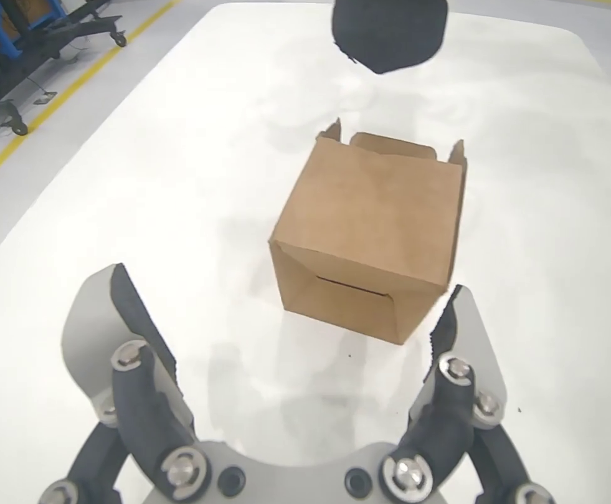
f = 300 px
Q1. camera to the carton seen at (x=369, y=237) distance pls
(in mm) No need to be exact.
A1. About 135 millimetres.

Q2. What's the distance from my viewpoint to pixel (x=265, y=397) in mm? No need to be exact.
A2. Estimated at 169 millimetres.

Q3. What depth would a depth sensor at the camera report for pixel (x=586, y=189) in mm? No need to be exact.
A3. Around 257 millimetres.

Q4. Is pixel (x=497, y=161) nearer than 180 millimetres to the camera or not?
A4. No.

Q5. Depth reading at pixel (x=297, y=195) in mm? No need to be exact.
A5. Close to 150 millimetres.

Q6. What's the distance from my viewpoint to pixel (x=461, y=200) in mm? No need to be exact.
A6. Roughly 151 millimetres.

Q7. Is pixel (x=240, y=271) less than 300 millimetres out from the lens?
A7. Yes.

